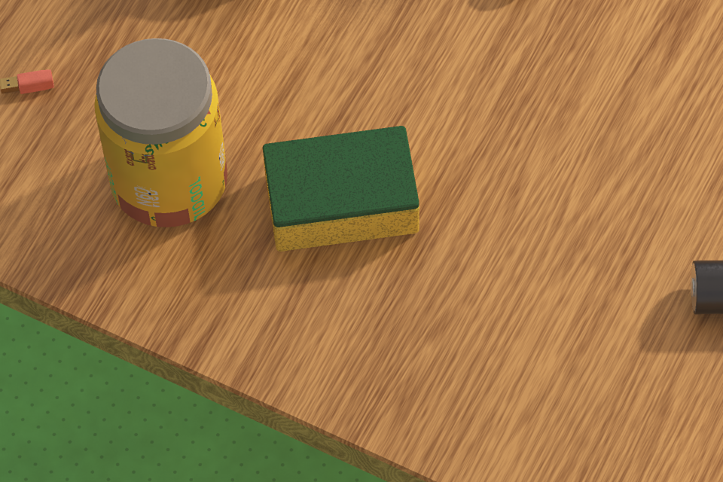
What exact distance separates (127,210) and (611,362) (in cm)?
31.7

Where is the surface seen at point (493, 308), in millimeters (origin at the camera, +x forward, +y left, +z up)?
(1608, -82, -42)

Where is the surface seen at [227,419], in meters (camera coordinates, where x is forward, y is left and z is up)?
(2.505, 0.129, -0.172)

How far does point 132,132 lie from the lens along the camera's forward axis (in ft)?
5.076

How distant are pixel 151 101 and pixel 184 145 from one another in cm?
3.3

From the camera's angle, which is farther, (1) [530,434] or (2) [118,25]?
(2) [118,25]

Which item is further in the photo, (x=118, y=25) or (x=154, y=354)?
(x=118, y=25)

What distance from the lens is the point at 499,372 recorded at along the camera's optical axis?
1586 mm

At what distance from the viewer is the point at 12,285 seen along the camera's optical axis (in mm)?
1623

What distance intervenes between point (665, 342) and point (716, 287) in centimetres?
4.8

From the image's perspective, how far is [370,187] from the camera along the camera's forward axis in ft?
5.281

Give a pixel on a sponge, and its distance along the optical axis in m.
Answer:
(341,188), 1.610 m

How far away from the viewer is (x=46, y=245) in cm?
163.7

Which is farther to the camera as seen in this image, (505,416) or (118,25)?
(118,25)

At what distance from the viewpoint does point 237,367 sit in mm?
1591

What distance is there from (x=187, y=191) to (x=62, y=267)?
0.096 m

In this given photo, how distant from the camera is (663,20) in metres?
1.711

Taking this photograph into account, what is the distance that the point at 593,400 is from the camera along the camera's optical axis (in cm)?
157.5
